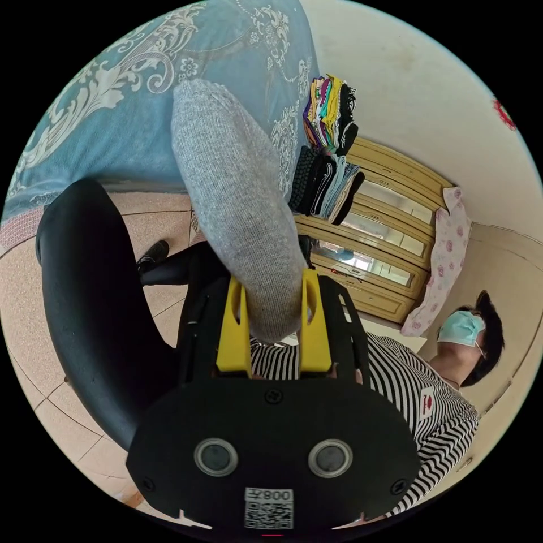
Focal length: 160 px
### What's the distance to pixel (382, 294) from the camera position?
a. 0.65 m b. 1.39 m c. 2.99 m
b

### distance from camera to pixel (353, 245)?
a. 7.74 m b. 1.35 m c. 4.33 m d. 2.42 m
b

### depth of pixel (372, 197)
a. 1.79 m b. 1.16 m
b

### In three-dimensional space, how far apart are pixel (375, 318) and pixel (358, 225)?
a. 0.99 m b. 0.47 m
a

